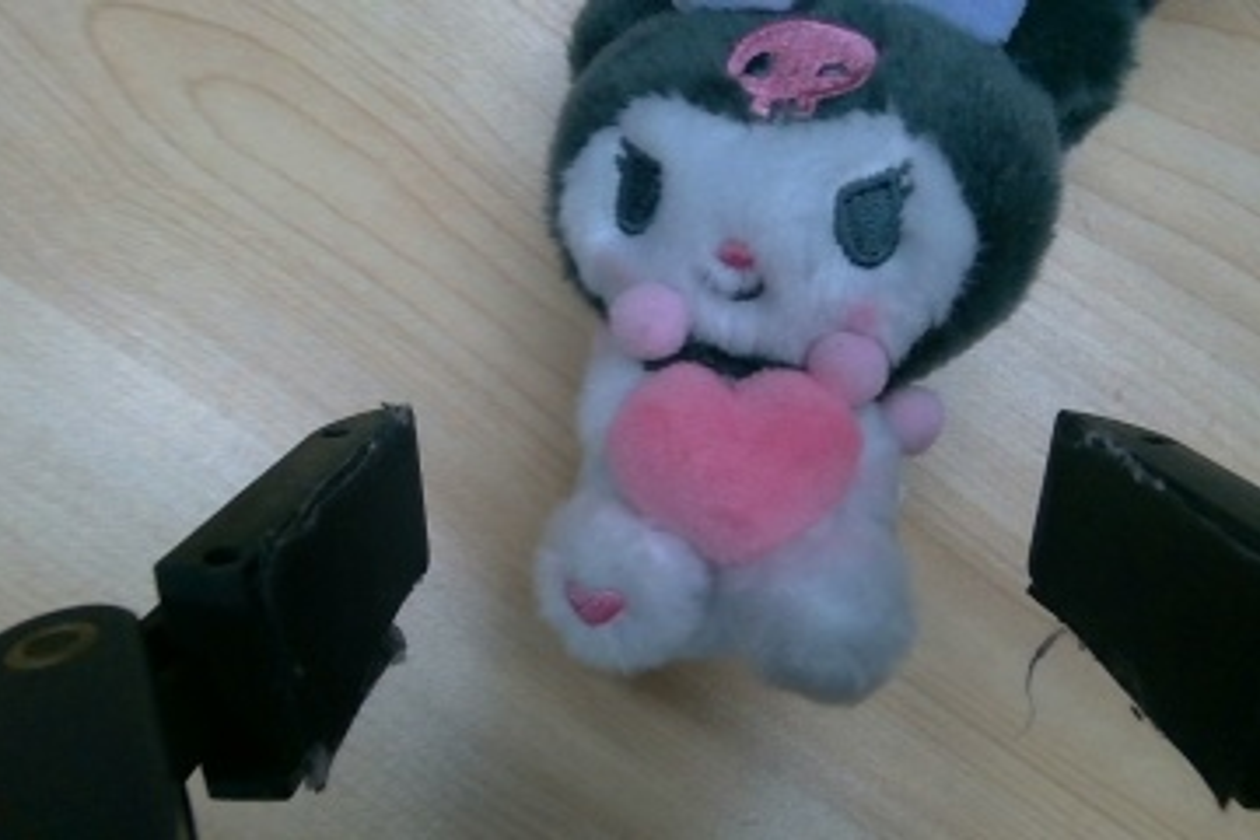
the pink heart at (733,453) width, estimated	2.8 cm
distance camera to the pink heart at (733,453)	9.2 cm
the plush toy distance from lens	9.2 cm
